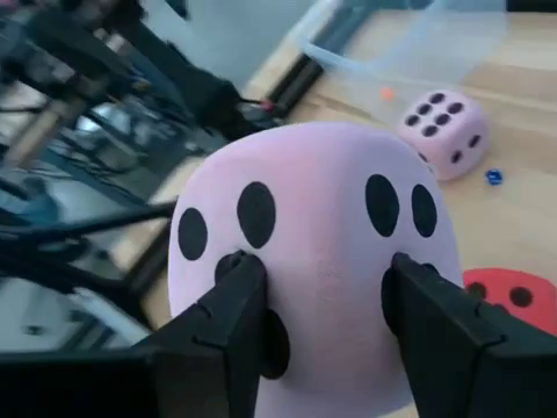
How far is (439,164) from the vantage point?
0.43m

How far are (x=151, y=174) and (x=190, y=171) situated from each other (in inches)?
57.34

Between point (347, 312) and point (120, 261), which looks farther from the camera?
point (120, 261)

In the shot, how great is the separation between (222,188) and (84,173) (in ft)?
6.04

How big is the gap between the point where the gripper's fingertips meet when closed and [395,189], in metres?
0.03

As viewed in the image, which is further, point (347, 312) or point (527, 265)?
point (527, 265)

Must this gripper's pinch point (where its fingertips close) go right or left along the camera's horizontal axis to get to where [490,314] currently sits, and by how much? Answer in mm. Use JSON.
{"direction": "right", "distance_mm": 24}

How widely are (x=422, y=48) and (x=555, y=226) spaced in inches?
11.32

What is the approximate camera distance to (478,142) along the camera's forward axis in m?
0.43

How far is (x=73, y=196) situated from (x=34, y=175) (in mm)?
656

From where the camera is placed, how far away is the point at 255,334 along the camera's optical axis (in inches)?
3.25

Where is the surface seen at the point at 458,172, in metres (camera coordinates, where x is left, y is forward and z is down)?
(-0.217, 0.442, -0.044)

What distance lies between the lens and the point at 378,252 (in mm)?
99

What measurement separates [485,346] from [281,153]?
2.69 inches

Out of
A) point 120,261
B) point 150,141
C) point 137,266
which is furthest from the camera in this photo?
point 150,141

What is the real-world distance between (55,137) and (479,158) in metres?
1.68

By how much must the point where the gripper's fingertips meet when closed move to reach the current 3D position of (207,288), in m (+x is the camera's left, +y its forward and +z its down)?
(0.037, 0.009, 0.007)

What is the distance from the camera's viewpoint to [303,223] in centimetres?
9.5

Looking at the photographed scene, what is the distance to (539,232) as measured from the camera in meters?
0.38

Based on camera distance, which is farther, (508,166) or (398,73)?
(398,73)

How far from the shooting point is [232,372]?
6.5cm

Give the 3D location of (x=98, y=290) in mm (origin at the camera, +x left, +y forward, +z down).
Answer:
(292, 620, 133)

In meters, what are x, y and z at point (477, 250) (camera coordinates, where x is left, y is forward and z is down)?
(-0.218, 0.402, 0.045)

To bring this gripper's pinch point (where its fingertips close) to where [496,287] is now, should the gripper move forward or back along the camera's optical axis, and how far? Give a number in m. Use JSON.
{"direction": "forward", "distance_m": 0.193}

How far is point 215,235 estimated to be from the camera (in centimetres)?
11.6

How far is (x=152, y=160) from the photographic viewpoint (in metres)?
2.22

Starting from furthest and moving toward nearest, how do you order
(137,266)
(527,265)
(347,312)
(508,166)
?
(137,266), (508,166), (527,265), (347,312)
